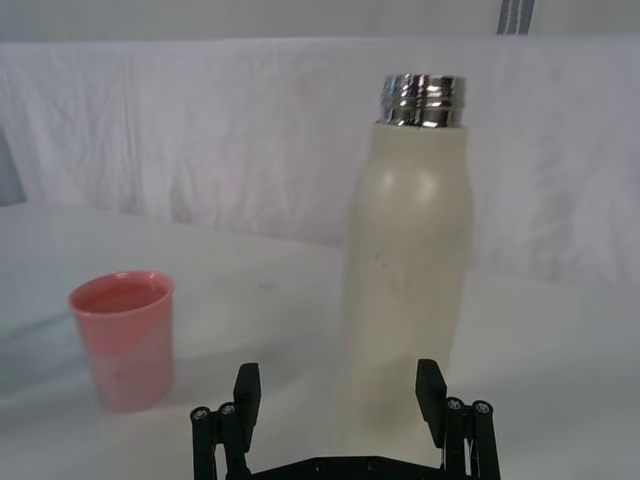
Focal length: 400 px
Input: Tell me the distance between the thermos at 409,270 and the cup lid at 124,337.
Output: Roughly 19.0 cm.
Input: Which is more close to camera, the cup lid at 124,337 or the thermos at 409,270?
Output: The thermos.
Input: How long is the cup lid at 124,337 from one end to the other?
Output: Roughly 10.0 cm.
